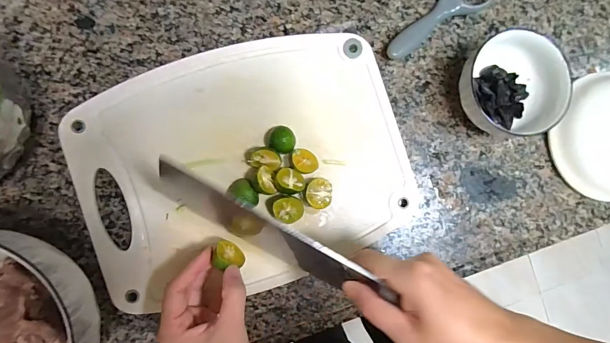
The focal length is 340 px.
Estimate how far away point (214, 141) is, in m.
0.357
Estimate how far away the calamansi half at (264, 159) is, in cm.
35.7
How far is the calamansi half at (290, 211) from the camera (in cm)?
35.9
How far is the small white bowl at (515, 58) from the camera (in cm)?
37.8
